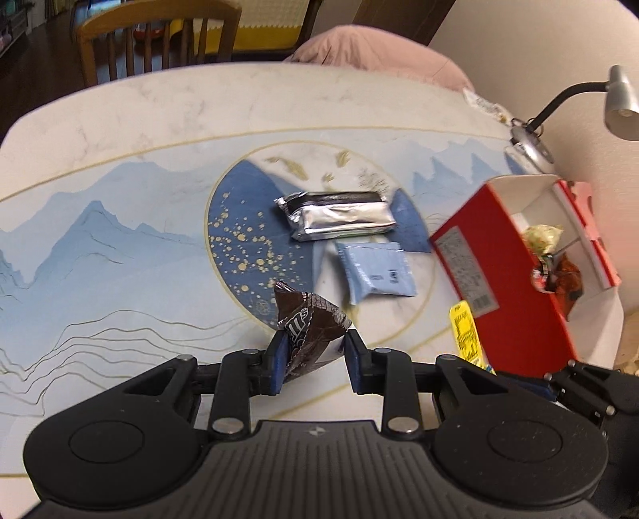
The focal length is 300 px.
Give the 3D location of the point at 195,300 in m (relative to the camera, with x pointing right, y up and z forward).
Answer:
(-0.098, -0.027, 0.227)

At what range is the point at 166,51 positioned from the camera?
4.208 ft

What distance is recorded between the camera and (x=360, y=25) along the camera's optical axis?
5.501ft

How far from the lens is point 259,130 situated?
13.07 inches

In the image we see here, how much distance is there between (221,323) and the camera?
22.6 centimetres

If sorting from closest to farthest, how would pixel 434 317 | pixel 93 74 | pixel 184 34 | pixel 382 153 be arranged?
pixel 434 317 → pixel 382 153 → pixel 93 74 → pixel 184 34

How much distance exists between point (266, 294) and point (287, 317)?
10.5 centimetres

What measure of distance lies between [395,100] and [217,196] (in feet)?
1.276

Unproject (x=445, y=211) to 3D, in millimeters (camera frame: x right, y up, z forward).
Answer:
(174, 73, 370)

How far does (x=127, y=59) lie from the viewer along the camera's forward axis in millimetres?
549

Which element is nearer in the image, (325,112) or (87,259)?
(87,259)

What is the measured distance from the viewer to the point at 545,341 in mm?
215

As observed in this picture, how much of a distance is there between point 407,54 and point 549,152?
499mm

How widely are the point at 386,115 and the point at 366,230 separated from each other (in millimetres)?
264

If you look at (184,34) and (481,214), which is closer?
(481,214)

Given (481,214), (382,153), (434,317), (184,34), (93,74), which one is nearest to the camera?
(481,214)

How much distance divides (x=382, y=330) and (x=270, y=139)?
24.7 centimetres

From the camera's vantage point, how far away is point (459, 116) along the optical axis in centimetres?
54.2

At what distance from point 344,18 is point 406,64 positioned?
5.128 ft

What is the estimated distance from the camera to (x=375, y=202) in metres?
0.303

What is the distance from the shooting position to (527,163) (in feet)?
1.908

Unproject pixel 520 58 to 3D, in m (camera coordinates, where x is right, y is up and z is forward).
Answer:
(0.694, 0.705, 0.647)

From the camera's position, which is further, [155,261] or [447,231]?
[447,231]
